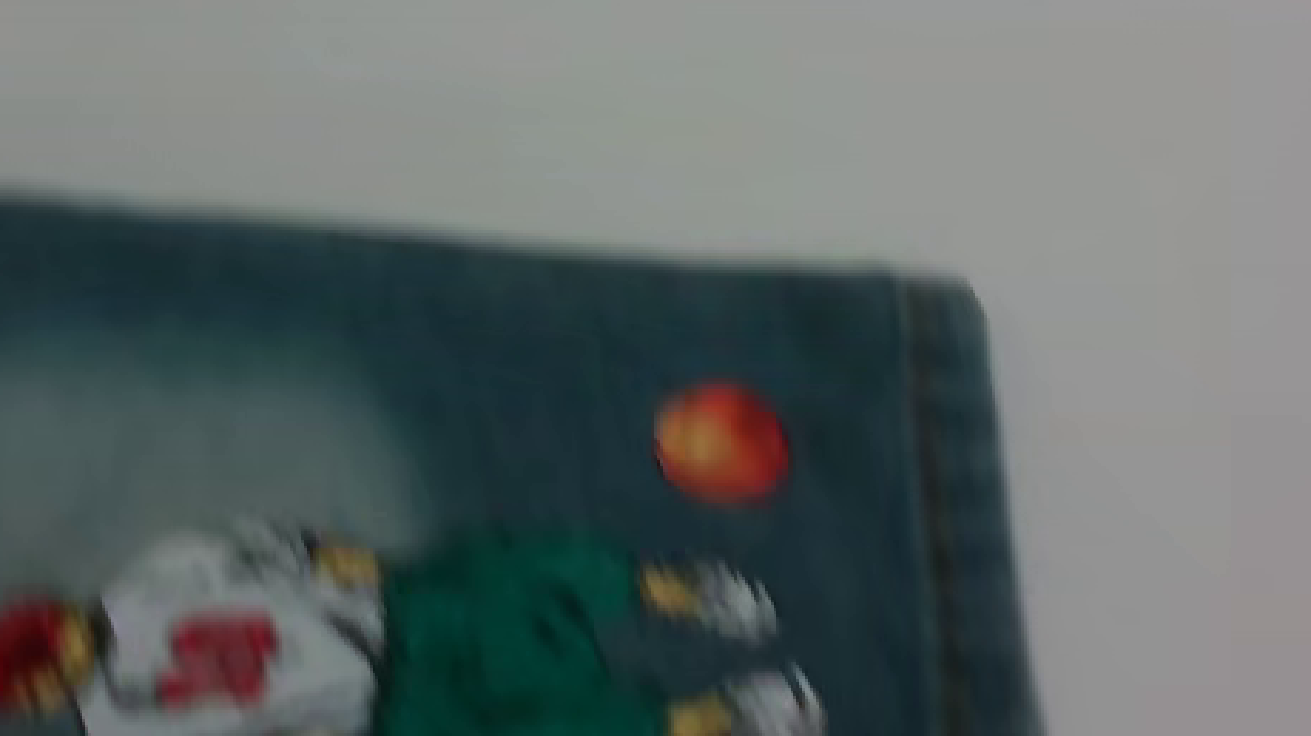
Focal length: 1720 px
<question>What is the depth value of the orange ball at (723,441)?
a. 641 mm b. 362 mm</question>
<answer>b.</answer>
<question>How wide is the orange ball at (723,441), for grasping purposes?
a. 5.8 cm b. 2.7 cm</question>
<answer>b.</answer>
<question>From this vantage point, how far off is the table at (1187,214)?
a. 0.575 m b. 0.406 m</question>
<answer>b.</answer>
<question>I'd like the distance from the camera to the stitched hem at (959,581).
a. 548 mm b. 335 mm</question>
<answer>b.</answer>
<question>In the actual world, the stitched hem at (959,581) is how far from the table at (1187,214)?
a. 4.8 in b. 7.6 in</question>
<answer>a.</answer>
